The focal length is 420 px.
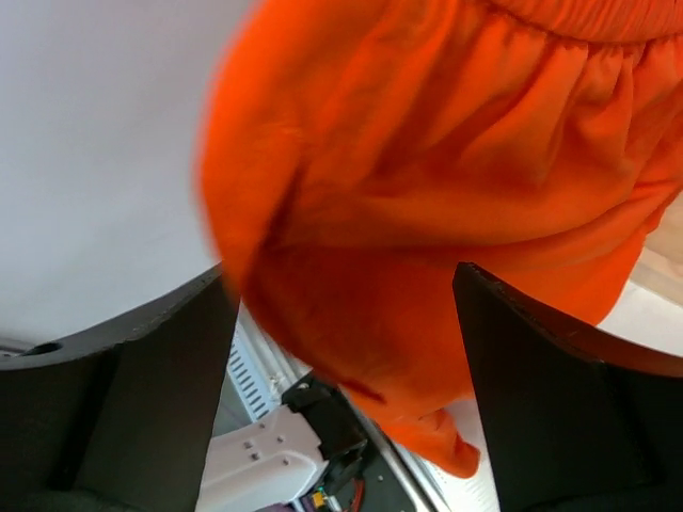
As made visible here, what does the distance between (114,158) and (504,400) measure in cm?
41.1

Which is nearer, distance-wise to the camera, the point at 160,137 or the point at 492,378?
the point at 492,378

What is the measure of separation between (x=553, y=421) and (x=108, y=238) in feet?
1.547

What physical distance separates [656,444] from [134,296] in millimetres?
553

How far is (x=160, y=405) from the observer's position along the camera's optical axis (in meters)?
0.081

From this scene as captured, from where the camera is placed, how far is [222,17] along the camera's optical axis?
36.3 cm

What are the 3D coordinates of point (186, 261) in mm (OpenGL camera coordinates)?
(-214, -14, -525)

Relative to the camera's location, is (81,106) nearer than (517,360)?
No

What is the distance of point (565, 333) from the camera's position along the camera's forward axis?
80 millimetres

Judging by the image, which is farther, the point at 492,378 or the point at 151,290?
the point at 151,290

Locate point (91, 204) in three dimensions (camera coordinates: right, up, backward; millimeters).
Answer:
(-261, 47, -399)

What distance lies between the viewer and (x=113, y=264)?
0.460 m

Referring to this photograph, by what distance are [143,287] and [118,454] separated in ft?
1.621

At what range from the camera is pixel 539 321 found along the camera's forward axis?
0.281ft

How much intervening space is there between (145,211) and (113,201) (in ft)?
0.122

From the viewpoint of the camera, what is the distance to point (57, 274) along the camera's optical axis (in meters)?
0.424

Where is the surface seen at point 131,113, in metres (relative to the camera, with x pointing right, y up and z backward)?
(-0.202, 0.127, -0.369)

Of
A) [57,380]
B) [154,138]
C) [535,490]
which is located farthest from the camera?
[154,138]

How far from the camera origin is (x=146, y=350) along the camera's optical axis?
0.244 feet

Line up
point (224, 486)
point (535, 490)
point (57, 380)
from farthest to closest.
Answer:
point (224, 486) > point (535, 490) > point (57, 380)

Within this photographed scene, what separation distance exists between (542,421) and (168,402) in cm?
7.9

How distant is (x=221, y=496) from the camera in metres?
0.277

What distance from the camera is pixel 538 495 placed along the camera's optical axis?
8.6 centimetres
